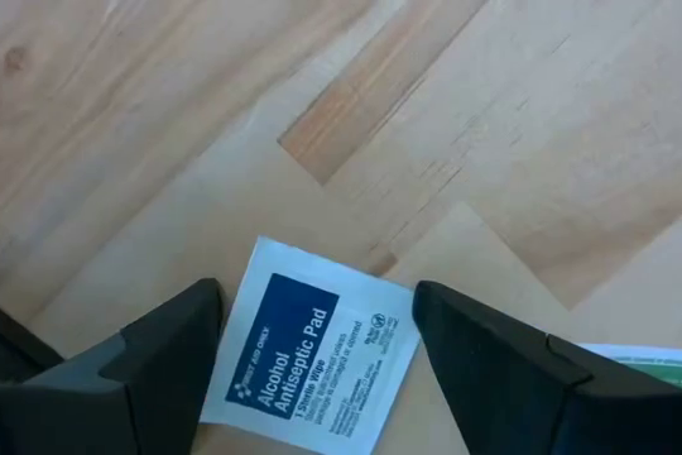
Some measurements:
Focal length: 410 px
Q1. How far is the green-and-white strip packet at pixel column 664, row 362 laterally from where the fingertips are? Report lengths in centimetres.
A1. Right: 9 centimetres

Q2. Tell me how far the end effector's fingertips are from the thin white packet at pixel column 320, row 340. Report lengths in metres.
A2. 0.01 metres

